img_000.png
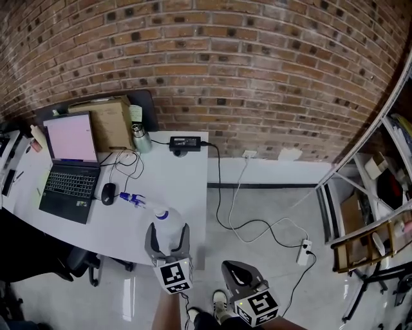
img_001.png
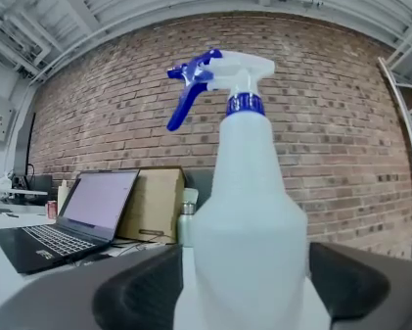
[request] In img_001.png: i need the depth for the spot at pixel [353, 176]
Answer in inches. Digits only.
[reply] 20.5
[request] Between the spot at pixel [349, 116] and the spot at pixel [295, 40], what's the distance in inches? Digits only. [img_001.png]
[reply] 27.8
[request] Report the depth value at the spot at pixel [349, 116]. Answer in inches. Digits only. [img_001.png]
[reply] 23.1
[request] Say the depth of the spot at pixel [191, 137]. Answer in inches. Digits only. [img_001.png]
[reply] 30.2
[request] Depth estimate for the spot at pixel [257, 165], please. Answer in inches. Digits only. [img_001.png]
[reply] 3.3
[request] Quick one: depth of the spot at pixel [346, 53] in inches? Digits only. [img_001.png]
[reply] 26.3
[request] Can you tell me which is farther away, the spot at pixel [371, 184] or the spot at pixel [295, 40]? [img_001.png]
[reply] spot at pixel [295, 40]
